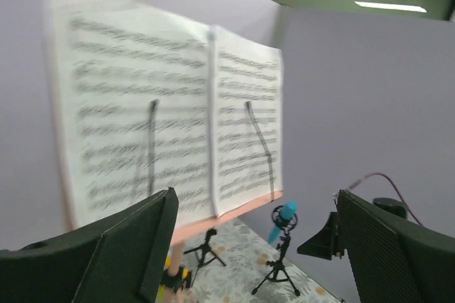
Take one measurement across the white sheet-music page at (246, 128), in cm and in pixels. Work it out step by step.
True size ~ 30.2 cm
Endpoints: (246, 39), (247, 201)
Apparent size = sqrt((247 - 246)**2 + (201 - 39)**2) = 162 px
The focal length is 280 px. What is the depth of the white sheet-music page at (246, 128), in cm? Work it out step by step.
Distance from the camera = focal length * true size / apparent size = 280 * 30.2 / 162 = 52.2 cm
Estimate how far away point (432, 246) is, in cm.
6.9
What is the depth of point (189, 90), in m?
0.404
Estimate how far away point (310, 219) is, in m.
1.112
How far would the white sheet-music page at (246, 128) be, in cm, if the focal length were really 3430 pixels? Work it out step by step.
Distance from the camera = focal length * true size / apparent size = 3430 * 30.2 / 162 = 639.4 cm
